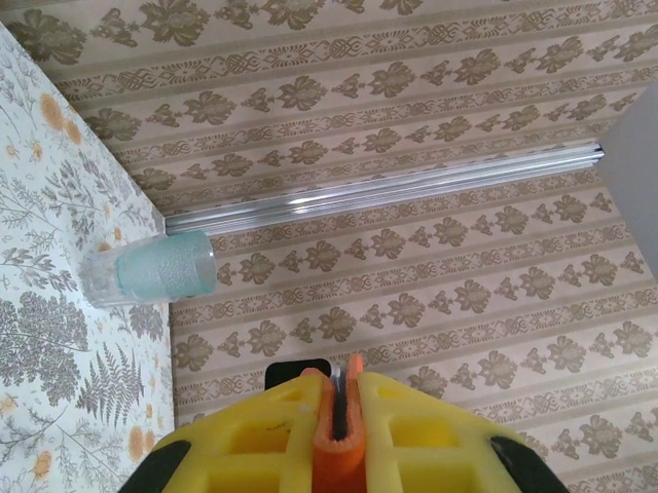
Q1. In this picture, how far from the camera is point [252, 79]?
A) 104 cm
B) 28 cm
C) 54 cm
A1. C)

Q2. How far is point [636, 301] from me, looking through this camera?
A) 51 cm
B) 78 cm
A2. B)

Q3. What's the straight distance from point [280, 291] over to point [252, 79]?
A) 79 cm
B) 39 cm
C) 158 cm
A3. B)

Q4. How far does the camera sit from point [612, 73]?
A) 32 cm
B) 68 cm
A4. B)

